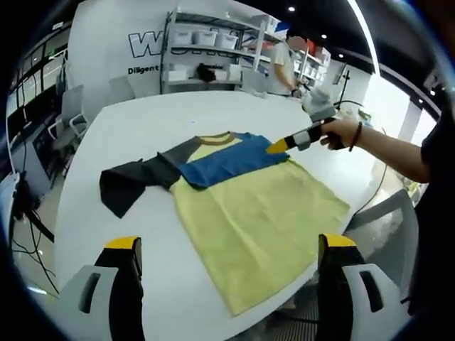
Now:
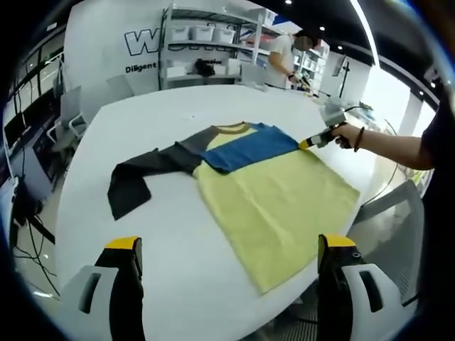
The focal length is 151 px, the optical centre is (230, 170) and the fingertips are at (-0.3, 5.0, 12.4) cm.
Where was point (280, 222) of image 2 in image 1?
[258, 242]
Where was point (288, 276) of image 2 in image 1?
[263, 298]
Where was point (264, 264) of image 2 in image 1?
[238, 286]
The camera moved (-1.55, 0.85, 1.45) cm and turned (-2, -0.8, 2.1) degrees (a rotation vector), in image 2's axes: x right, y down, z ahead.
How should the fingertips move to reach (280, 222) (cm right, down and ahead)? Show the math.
In image 1: (258, 242)
Lens distortion: too large to triangulate
Depth by eye ≈ 24.3 cm
Right of the camera ≈ 8.6 cm
Down from the camera ≈ 9.1 cm
From the fingertips = (right, down, depth) - fingertips = (8.6, 9.1, 24.3) - (-0.3, 5.0, 12.4) = (8.9, 4.1, 11.9) cm
Between the fingers? no
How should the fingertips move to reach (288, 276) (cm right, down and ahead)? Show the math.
In image 1: (263, 298)
Lens distortion: too large to triangulate
Depth by eye ≈ 17.1 cm
Right of the camera ≈ 8.6 cm
Down from the camera ≈ 15.8 cm
From the fingertips = (right, down, depth) - fingertips = (8.6, 15.8, 17.1) - (-0.3, 5.0, 12.4) = (8.9, 10.8, 4.7) cm
Between the fingers? no
